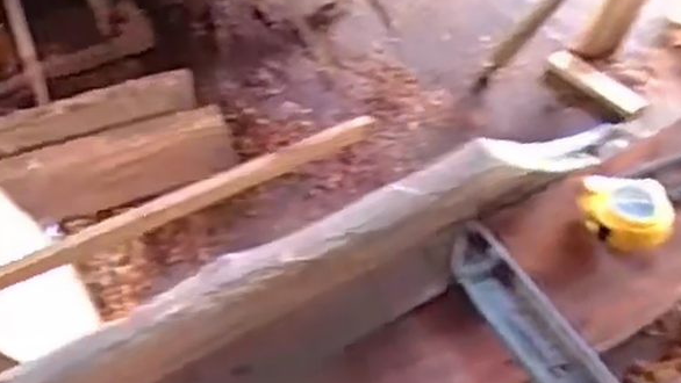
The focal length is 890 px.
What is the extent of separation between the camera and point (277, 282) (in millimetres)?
588

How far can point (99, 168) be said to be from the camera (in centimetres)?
165.5

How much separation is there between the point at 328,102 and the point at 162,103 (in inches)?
15.74

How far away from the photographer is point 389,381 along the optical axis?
0.61m

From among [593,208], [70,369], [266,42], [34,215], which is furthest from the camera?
[266,42]

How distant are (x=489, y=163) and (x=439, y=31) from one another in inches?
56.83

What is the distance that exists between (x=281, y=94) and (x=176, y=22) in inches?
16.92

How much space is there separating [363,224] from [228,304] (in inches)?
4.33

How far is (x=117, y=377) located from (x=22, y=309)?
94.0cm

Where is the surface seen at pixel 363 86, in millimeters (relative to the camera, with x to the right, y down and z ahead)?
(49, -229, 1933)

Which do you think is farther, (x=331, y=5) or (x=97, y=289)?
(x=331, y=5)

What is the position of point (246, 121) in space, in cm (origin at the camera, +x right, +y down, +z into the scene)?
(-19.8, -14.9, 188.1)

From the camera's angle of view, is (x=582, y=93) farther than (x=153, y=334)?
Yes

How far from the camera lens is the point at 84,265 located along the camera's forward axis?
5.359 feet

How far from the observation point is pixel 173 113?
65.85 inches

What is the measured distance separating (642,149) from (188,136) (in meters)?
1.08

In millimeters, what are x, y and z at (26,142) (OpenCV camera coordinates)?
(-558, -88, 1584)

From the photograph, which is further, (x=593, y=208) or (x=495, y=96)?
(x=495, y=96)

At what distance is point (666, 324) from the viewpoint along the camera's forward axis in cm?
72.2

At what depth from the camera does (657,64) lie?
2058 mm

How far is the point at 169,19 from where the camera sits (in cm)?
218.0

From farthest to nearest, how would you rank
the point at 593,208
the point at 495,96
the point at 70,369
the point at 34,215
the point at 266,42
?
the point at 266,42 > the point at 495,96 > the point at 34,215 > the point at 593,208 > the point at 70,369

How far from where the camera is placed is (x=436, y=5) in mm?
2031
